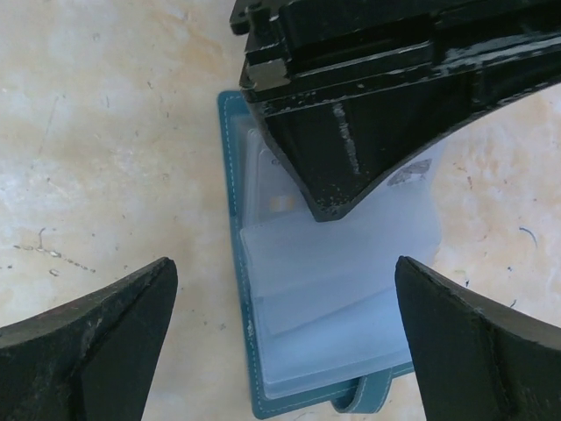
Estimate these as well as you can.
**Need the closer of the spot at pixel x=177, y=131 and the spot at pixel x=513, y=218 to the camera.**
the spot at pixel x=177, y=131

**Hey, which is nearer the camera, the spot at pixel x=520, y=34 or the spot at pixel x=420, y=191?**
the spot at pixel x=520, y=34

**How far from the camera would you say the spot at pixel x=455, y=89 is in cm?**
around 10.2 cm

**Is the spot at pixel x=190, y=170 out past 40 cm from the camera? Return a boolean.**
false

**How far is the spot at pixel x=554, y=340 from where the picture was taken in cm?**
around 7.1 cm

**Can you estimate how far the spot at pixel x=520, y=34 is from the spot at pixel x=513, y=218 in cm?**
around 18.8 cm

